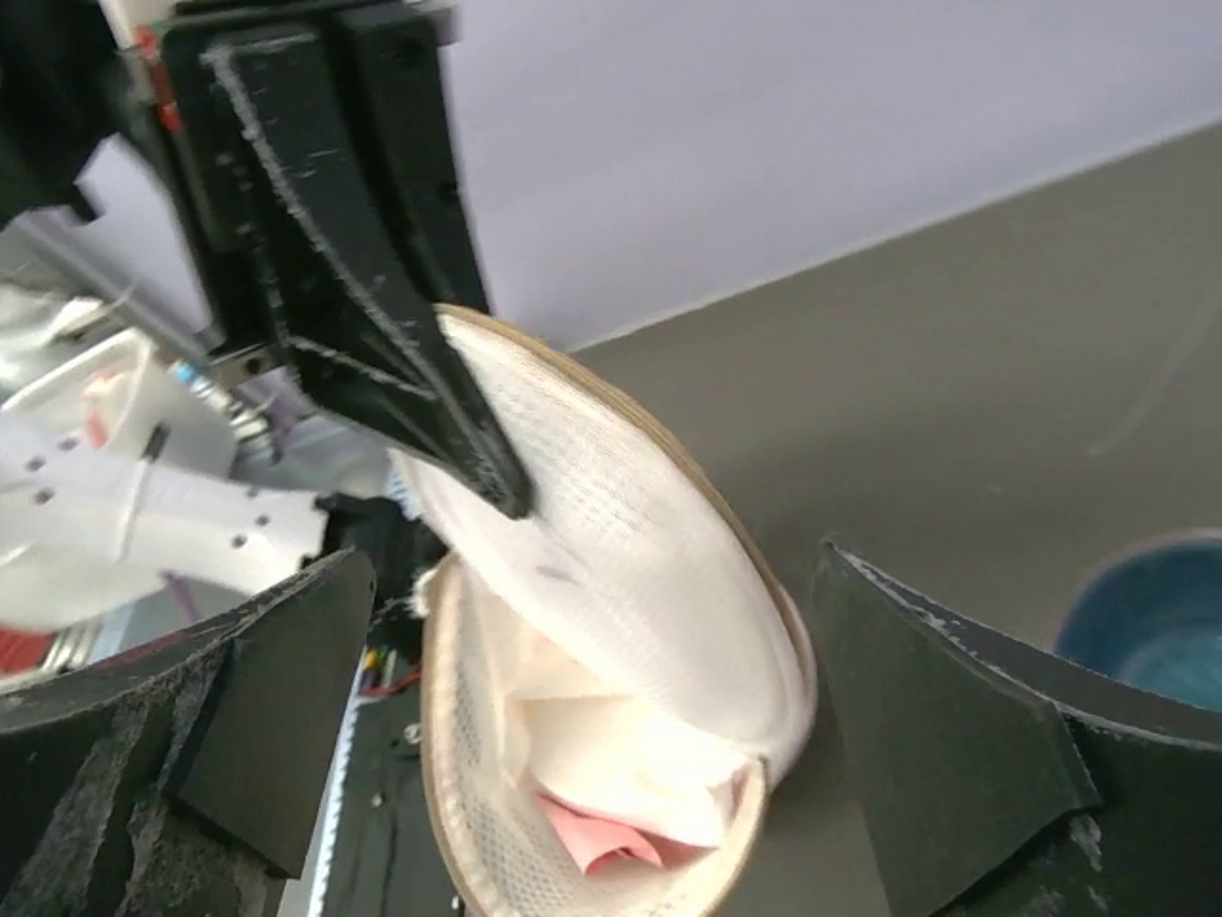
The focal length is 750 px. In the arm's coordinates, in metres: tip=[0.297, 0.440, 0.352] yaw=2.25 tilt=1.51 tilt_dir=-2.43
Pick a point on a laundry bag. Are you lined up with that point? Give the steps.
Laundry bag: pixel (548, 682)
Spot straight below the gripper: (690, 668)
Gap right in the picture ≈ -0.110 m
Gap up in the picture ≈ 0.053 m
Picture right, in the arm's axes = (cos(yaw), sin(yaw)) = (cos(2.25), sin(2.25)) = (-0.628, 0.778)
Picture up, in the arm's axes = (-sin(yaw), cos(yaw)) = (-0.778, -0.628)
Move = gap right × picture right + gap up × picture up = -0.110 × (-0.628, 0.778) + 0.053 × (-0.778, -0.628) = (0.028, -0.119) m
New position = tip + move = (0.297, 0.440) + (0.028, -0.119) = (0.325, 0.321) m
Distance to move = √(0.028² + (-0.119)²) = 0.122 m
Lined up (within 0.02 m)? 0.122 ≥ 0.02, so no
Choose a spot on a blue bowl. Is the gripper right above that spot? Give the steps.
Blue bowl: pixel (1142, 625)
Spot straight below the gripper: (690, 668)
Gap right in the picture ≈ 0.159 m
Gap up in the picture ≈ 0.080 m
Picture right, in the arm's axes = (cos(yaw), sin(yaw)) = (cos(2.25), sin(2.25)) = (-0.628, 0.778)
Picture up, in the arm's axes = (-sin(yaw), cos(yaw)) = (-0.778, -0.628)
Move = gap right × picture right + gap up × picture up = 0.159 × (-0.628, 0.778) + 0.080 × (-0.778, -0.628) = (-0.162, 0.073) m
New position = tip + move = (0.297, 0.440) + (-0.162, 0.073) = (0.135, 0.513) m
Distance to move = √((-0.162)² + 0.073²) = 0.178 m
Lined up (within 0.02 m)? 0.178 ≥ 0.02, so no
